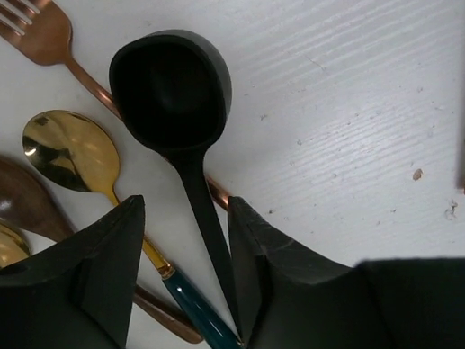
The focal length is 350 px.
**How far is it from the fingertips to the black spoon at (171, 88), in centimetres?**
4.8 cm in a straight line.

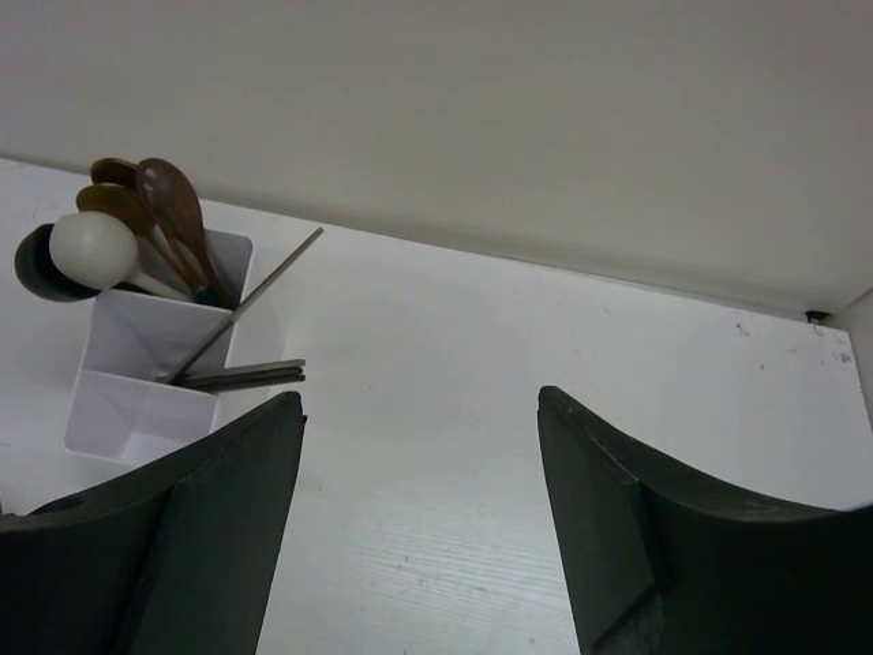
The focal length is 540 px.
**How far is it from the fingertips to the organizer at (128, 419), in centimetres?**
33.7 cm in a straight line.

